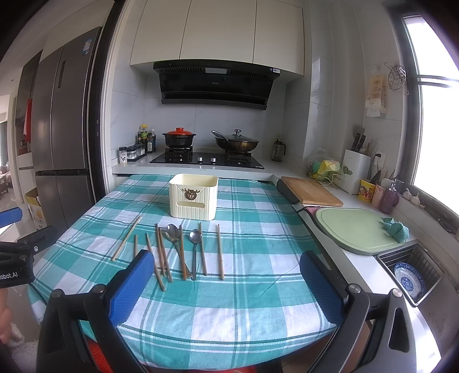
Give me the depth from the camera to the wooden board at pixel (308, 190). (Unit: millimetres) I'd say 757 mm.
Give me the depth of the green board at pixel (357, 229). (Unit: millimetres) I'd say 466 mm.
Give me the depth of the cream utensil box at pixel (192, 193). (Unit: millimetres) I'd say 571 mm.
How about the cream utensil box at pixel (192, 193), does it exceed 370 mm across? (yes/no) No
